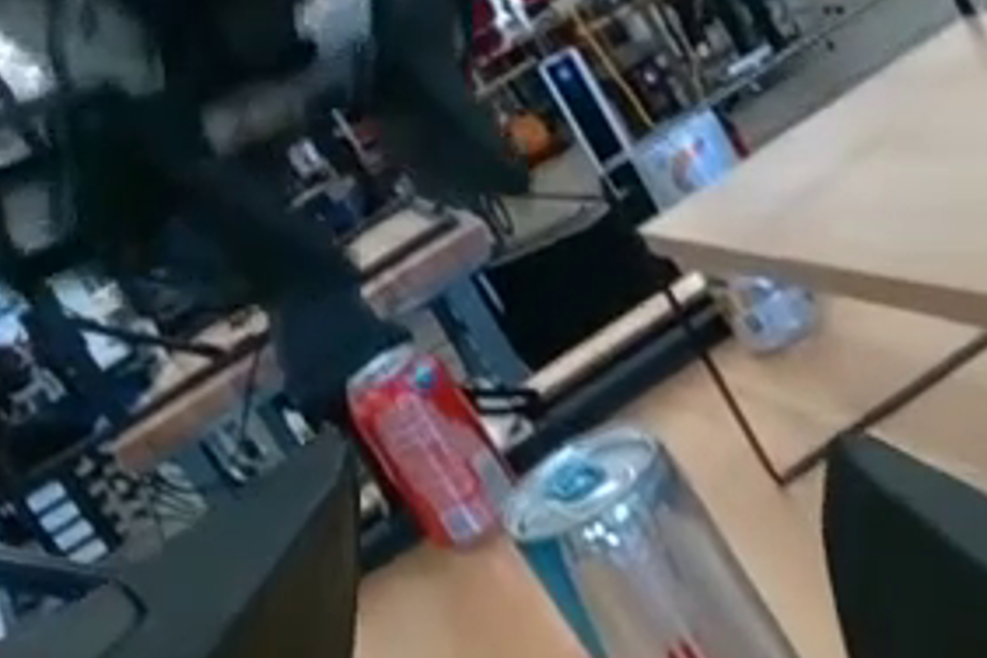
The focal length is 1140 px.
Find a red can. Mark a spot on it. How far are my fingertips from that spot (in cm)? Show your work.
Where the fingertips would meet: pixel (616, 483), depth ≈ 10.9 cm
Red can: pixel (425, 439), depth ≈ 70.0 cm
Ahead = object depth - fingertip depth = 70.0 - 10.9 = 59.1 cm
Right of the fingertips ≈ -6.0 cm
Down from the fingertips ≈ 7.4 cm
Total distance = sqrt(ahead^2 + right^2 + down^2) = sqrt(59.1^2 + (-6.0)^2 + 7.4^2) = 59.9 cm
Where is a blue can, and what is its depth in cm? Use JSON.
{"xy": [670, 624], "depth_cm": 31.8}
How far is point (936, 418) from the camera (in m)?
0.54
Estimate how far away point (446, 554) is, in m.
0.73
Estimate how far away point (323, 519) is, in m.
0.08
